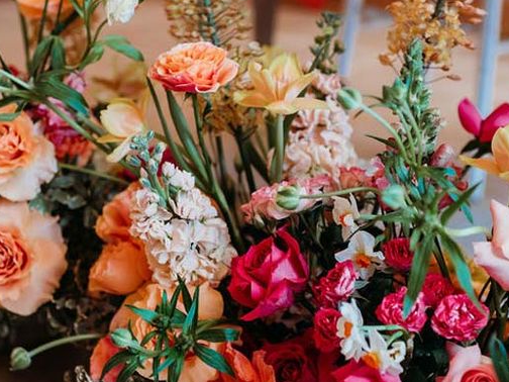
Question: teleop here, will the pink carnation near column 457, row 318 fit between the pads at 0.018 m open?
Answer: No.

